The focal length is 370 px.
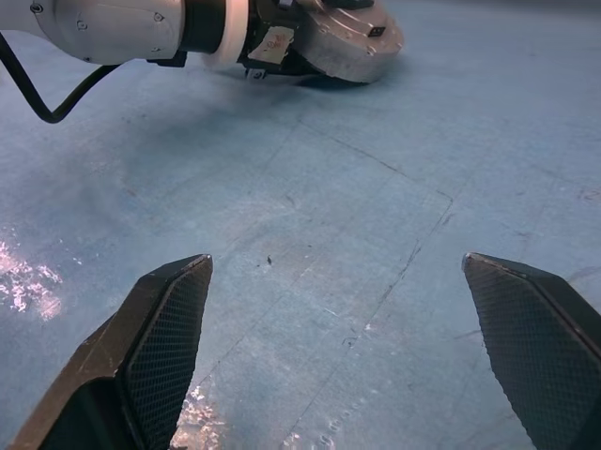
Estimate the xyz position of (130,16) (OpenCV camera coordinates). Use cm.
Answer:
(-8.7, -11.0, 19.2)

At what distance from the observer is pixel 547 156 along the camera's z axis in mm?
196

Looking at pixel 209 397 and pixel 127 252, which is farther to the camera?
pixel 127 252

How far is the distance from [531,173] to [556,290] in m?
0.138

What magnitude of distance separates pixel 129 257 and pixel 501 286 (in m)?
0.141

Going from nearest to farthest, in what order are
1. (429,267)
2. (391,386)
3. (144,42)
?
1. (391,386)
2. (429,267)
3. (144,42)

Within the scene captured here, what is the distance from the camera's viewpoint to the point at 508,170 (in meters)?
0.190

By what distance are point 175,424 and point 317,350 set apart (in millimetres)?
61

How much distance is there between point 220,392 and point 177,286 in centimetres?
5.8

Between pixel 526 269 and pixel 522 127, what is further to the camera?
pixel 522 127

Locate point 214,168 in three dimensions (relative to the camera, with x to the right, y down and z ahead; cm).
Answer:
(-4.4, -3.1, 20.3)

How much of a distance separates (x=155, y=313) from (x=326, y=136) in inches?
6.73

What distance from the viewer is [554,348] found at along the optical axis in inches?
2.64

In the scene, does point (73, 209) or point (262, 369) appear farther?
point (73, 209)

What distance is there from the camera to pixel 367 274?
150 mm

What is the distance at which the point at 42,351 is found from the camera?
0.435 feet

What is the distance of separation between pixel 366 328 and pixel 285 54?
8.07 inches

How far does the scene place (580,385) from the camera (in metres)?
0.061

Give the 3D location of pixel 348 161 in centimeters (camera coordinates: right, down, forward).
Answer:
(2.9, -3.4, 20.1)

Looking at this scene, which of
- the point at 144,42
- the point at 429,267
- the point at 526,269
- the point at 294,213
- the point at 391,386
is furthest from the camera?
the point at 144,42

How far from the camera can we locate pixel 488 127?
219mm

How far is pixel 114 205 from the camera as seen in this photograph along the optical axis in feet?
0.604

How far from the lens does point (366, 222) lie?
0.170m
